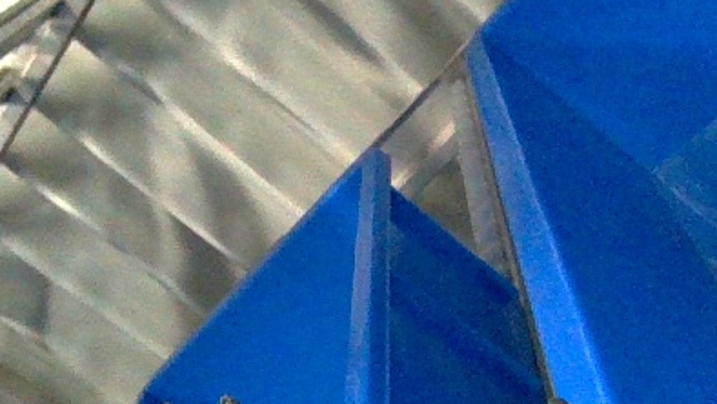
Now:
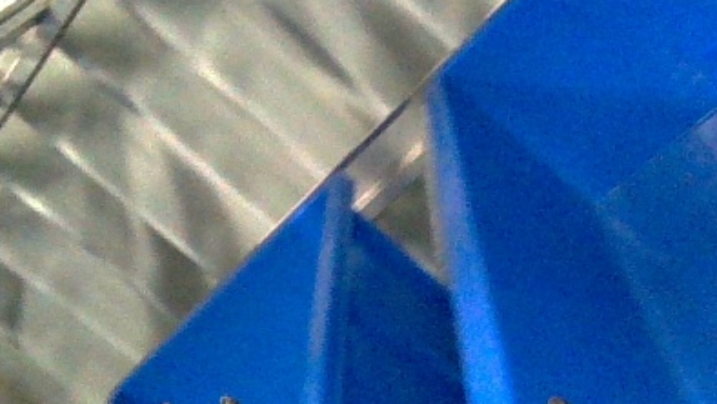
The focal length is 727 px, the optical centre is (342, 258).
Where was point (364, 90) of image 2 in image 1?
[394, 70]
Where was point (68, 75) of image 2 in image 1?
[87, 69]
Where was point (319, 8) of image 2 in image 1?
out of view
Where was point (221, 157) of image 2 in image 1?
[246, 145]
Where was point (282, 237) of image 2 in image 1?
[314, 220]
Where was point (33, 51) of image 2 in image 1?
[50, 46]
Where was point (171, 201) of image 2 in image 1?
[197, 192]
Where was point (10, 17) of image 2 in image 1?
[24, 9]
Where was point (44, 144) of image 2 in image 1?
[67, 140]
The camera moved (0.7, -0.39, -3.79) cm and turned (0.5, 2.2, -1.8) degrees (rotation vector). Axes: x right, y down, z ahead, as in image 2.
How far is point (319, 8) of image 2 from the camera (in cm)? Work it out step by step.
In image 1: out of view, so can't triangulate
Estimated depth ≈ 96.3 cm
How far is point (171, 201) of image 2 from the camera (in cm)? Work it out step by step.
In image 1: (197, 192)
Lens distortion: small
With the camera's turn undone = (197, 192) rotated by (-0.5, -2.2, 1.8) degrees = (170, 193)
Parallax in y = 193 - 201 = -8 px, too small to triangulate
Estimated depth ≈ 106.8 cm
